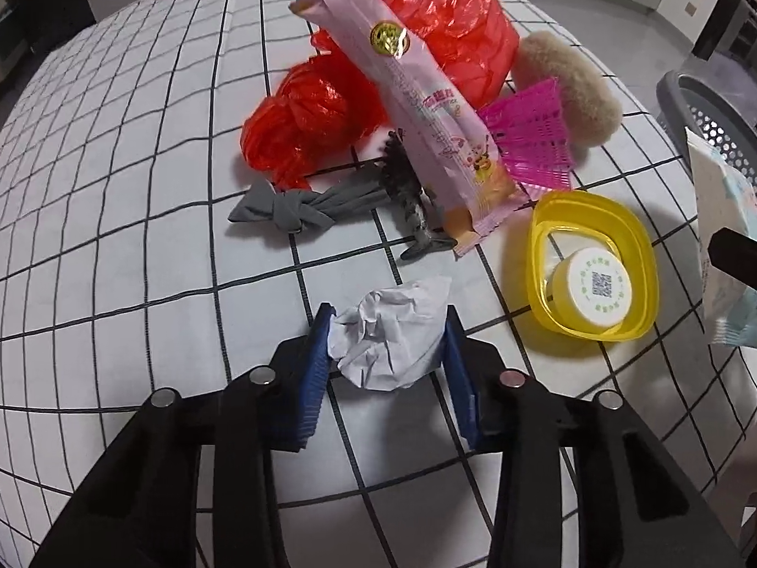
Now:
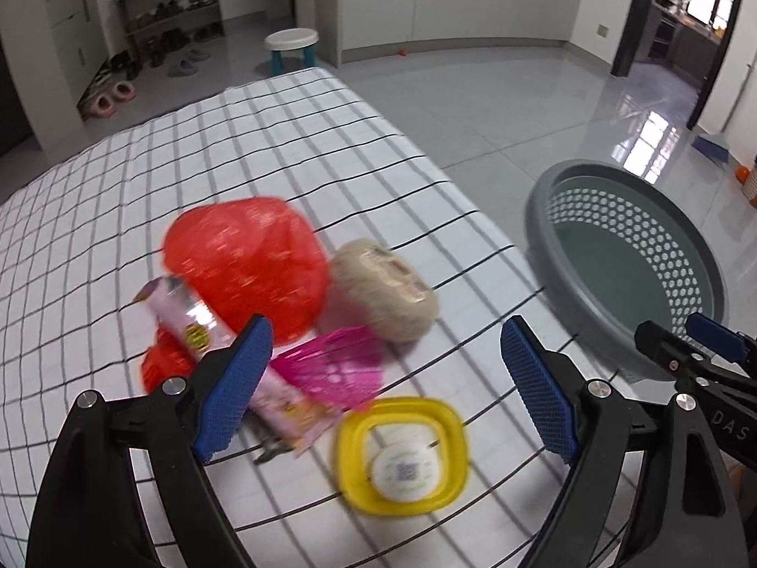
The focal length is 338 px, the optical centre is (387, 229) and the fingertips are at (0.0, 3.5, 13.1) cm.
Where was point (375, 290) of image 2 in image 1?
[578, 66]
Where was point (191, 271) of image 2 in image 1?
out of view
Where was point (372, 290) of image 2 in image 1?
[575, 65]
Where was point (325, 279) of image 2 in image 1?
[512, 59]
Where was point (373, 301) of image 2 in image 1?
[577, 76]
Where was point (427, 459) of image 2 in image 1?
[619, 273]
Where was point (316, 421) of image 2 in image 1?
[495, 206]
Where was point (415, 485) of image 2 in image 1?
[610, 303]
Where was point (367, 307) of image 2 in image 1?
[568, 81]
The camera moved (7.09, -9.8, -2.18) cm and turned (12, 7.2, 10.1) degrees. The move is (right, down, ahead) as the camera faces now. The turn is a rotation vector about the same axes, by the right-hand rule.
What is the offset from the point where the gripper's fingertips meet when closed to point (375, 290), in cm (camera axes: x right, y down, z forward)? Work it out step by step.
Same point in image 1: (578, 66)
Lens distortion: too large to triangulate
Estimated depth ≈ 18.4 cm
Right of the camera = (x - centre x) · depth / focal length = (375 - 387) · 18.4 / 338 = -0.7 cm
Down from the camera = (y - centre y) · depth / focal length = (290 - 229) · 18.4 / 338 = 3.3 cm
Offset = (right, down, depth) - fingertips = (-0.7, 3.3, 18.4) - (0.0, 3.5, 13.1) = (-0.7, -0.2, 5.3) cm
Between the fingers? no
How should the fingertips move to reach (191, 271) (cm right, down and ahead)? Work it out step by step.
Same point in image 1: out of view, so can't triangulate
Estimated depth ≈ 16.1 cm
Right of the camera ≈ -10.7 cm
Down from the camera ≈ 2.3 cm
Offset = (right, down, depth) - fingertips = (-10.7, 2.3, 16.1) - (0.0, 3.5, 13.1) = (-10.7, -1.2, 3.0) cm
Between the fingers? no
